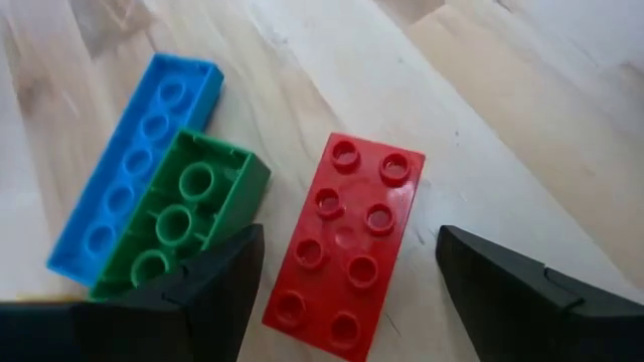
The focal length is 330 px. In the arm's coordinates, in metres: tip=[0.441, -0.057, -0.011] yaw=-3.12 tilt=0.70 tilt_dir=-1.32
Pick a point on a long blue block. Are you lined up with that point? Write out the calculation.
Long blue block: at (136, 166)
Where the gripper would land, going straight down: (353, 237)
Error right in the picture: about -0.075 m
Error up in the picture: about 0.026 m
Picture right, in the arm's axes = (cos(yaw), sin(yaw)) = (cos(-3.12), sin(-3.12)) = (-1.000, -0.022)
Picture up, in the arm's axes = (-sin(yaw), cos(yaw)) = (0.022, -1.000)
Move = error right * picture right + error up * picture up = -0.075 * (-1.000, -0.022) + 0.026 * (0.022, -1.000) = (0.076, -0.024) m
Target = tip + move = (0.441, -0.057) + (0.076, -0.024) = (0.517, -0.081) m
Length of the move = sqrt(0.076^2 + (-0.024)^2) = 0.080 m
Lined up (within 0.02 m)? 0.080 >= 0.02, so no
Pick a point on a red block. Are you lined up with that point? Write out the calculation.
Red block: at (347, 246)
Where the gripper would land, going straight down: (353, 237)
Error right in the picture: about 0.000 m
Error up in the picture: about -0.005 m
Picture right, in the arm's axes = (cos(yaw), sin(yaw)) = (cos(-3.12), sin(-3.12)) = (-1.000, -0.022)
Picture up, in the arm's axes = (-sin(yaw), cos(yaw)) = (0.022, -1.000)
Move = error right * picture right + error up * picture up = 0.000 * (-1.000, -0.022) + (-0.005) * (0.022, -1.000) = (0.000, 0.005) m
Target = tip + move = (0.441, -0.057) + (0.000, 0.005) = (0.441, -0.052) m
Length of the move = sqrt(0.000^2 + 0.005^2) = 0.005 m
Lined up (within 0.02 m)? 0.005 < 0.02, so yes
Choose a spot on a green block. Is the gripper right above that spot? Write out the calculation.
Green block: at (182, 215)
Where the gripper would land, going straight down: (353, 237)
Error right in the picture: about -0.050 m
Error up in the picture: about 0.005 m
Picture right, in the arm's axes = (cos(yaw), sin(yaw)) = (cos(-3.12), sin(-3.12)) = (-1.000, -0.022)
Picture up, in the arm's axes = (-sin(yaw), cos(yaw)) = (0.022, -1.000)
Move = error right * picture right + error up * picture up = -0.050 * (-1.000, -0.022) + 0.005 * (0.022, -1.000) = (0.050, -0.004) m
Target = tip + move = (0.441, -0.057) + (0.050, -0.004) = (0.491, -0.061) m
Length of the move = sqrt(0.050^2 + (-0.004)^2) = 0.050 m
Lined up (within 0.02 m)? 0.050 >= 0.02, so no
